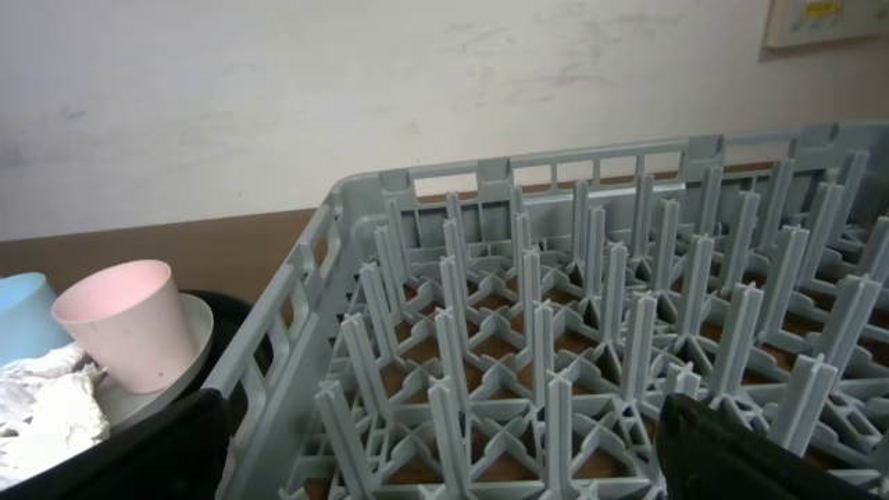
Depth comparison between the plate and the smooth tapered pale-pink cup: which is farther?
the plate
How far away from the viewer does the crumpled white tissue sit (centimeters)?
26.9 cm
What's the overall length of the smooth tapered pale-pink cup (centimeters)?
10.0 cm
